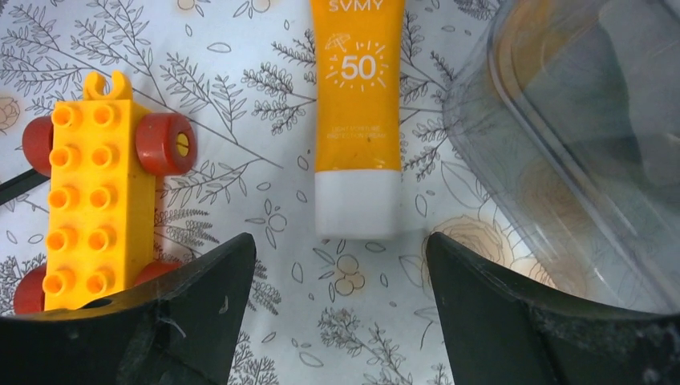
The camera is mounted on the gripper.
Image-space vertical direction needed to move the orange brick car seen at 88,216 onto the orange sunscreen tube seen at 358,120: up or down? up
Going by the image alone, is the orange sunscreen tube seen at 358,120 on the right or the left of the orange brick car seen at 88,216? right
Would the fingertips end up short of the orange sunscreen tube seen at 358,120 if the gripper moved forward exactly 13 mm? yes
